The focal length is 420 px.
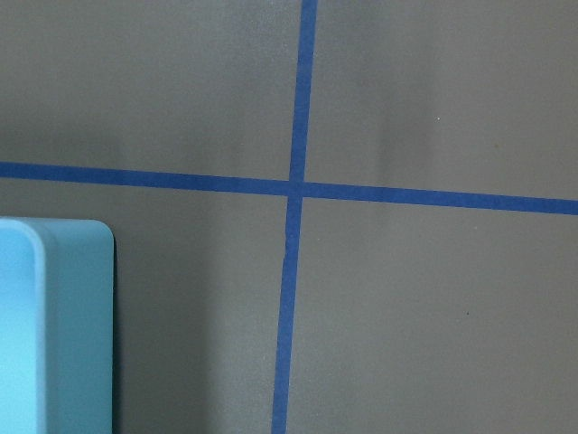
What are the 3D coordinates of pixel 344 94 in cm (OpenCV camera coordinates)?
(3.7, -8.1, 28.0)

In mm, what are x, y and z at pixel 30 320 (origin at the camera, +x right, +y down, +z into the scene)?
(-172, 70, 276)

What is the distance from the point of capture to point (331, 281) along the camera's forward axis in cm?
28.8

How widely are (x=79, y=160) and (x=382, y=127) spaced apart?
0.666 ft

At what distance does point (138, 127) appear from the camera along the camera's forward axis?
275mm

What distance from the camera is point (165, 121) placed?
0.905 ft

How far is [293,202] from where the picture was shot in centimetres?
28.3

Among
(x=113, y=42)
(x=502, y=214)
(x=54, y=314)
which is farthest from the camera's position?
(x=502, y=214)

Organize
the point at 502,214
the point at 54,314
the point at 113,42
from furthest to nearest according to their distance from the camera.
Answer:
the point at 502,214 → the point at 113,42 → the point at 54,314

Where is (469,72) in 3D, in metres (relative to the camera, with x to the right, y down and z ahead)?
(0.122, -0.097, 0.283)

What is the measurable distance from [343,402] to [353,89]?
8.57 inches

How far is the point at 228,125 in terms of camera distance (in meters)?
0.278

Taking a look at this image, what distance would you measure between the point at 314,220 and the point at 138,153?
0.412 feet

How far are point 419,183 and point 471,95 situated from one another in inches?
2.73

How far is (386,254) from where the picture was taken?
0.948 feet

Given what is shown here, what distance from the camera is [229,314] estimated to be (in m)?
0.286

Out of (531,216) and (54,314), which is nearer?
(54,314)

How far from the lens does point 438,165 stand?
286 millimetres

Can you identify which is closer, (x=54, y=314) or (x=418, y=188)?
(x=54, y=314)

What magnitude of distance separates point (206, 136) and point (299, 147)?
0.205 ft

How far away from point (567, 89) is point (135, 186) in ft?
0.993

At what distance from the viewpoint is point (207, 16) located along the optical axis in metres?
0.272

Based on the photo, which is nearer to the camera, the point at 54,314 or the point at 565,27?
the point at 54,314
